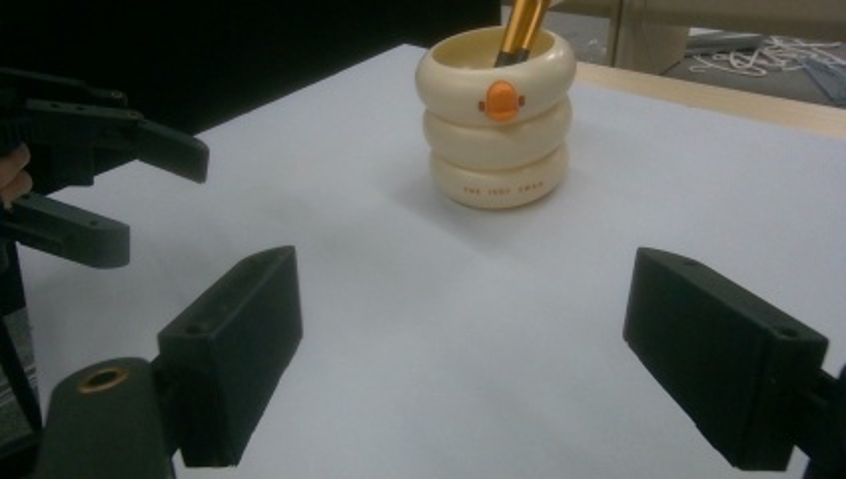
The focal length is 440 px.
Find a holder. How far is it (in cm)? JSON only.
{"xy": [497, 118], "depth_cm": 25.0}
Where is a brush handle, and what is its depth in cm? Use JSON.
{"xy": [519, 28], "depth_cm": 28.5}
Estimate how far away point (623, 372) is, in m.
0.20
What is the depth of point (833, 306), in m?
0.21
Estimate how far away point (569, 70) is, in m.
0.26
